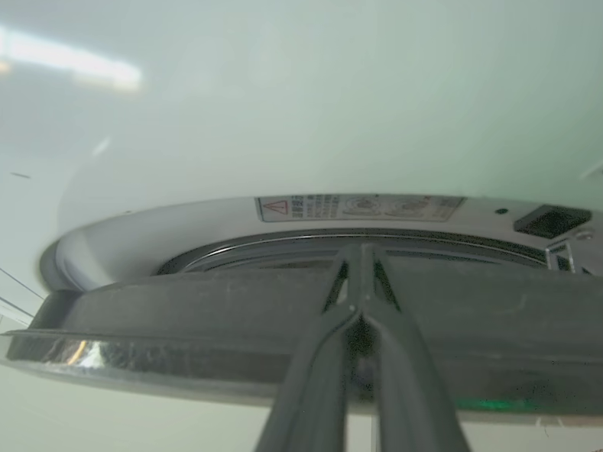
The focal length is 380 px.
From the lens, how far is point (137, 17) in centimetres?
8.0

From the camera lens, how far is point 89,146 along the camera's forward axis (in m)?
0.119

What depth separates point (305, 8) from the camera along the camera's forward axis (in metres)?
0.072

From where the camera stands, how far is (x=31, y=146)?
0.122 metres

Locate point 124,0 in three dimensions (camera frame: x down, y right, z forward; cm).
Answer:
(-4.3, -3.4, 7.7)

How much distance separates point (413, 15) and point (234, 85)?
4.4cm

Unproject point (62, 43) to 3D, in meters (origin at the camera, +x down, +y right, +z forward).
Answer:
(-0.040, -0.052, 0.089)

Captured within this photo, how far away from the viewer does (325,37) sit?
0.251ft

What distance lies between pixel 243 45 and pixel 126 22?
23 mm

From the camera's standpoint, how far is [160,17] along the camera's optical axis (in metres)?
0.080

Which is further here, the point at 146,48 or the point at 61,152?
the point at 61,152

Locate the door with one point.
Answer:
(556,345)

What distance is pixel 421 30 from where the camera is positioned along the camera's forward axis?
0.071m

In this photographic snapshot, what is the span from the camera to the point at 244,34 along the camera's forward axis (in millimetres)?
80

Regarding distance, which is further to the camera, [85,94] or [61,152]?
[61,152]

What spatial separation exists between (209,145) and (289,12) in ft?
0.156

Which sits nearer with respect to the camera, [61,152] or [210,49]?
[210,49]

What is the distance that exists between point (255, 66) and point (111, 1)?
1.14 inches
